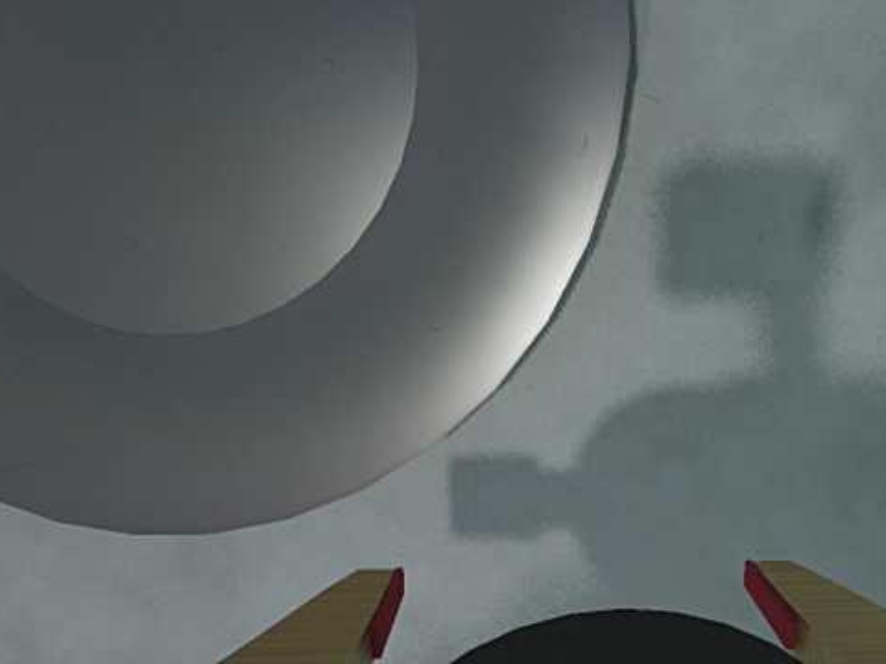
### In image terms, is the plate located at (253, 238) left of the end effector?
Yes

### In image terms, is pixel (331, 189) left of the end effector?
Yes

### In image terms, is pixel (661, 260) left of the end effector?
No

### Looking through the gripper camera, what's the vertical distance between the gripper's aim line and the plate (cm)? No need to be exact. Answer in a sentence.
Measured in the wrist cam image, the plate's vertical distance from the end effector's aim line is 7cm up.

### Tell me the distance between the camera and the plate. (Unit: cm) No need to be exact. Answer in a sentence.
The camera is separated from the plate by 18cm.

### Please estimate how far pixel (331, 189) lies ahead of the gripper tips along its pointing axis. (Unit: cm) No need to be exact. Answer in a sentence.
Looking down the gripper's axis, the fingertips are behind pixel (331, 189) by 6cm.

### Does the TCP fall short of pixel (661, 260) after 9.3cm along its heading?
No

